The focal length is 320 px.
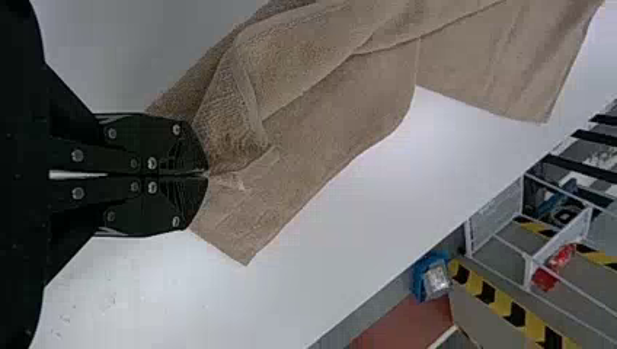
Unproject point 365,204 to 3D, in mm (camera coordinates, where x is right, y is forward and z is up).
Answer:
(68, 409, -40)

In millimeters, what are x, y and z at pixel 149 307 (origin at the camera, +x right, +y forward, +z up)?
(-164, 314, -135)

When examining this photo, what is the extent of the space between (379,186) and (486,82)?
21.0cm

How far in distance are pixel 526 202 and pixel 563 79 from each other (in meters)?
2.247

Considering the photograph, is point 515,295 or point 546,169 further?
point 546,169

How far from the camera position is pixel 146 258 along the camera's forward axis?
0.294m

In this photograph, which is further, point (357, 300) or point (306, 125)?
point (357, 300)

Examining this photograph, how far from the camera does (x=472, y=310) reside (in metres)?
2.189

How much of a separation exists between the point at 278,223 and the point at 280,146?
3.43 inches

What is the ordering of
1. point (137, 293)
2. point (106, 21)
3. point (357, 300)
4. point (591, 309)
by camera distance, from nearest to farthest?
point (106, 21)
point (137, 293)
point (357, 300)
point (591, 309)

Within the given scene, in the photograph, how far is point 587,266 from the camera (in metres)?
1.890

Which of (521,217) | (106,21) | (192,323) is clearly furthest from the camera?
(521,217)

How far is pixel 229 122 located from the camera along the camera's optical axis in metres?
0.250

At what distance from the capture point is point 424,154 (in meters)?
0.428

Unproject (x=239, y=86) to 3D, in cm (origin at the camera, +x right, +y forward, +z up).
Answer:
(-5.7, 24.4, 6.7)

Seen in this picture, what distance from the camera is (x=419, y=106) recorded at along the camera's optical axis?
39.2 cm

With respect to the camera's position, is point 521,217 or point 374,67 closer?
point 374,67

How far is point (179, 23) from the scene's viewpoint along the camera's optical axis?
0.238 metres

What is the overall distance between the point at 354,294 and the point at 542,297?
6.270 feet

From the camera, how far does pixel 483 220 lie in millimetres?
2080

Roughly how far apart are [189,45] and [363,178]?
0.238 m

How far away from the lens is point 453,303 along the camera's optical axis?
7.892 ft

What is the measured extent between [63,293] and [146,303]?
70mm
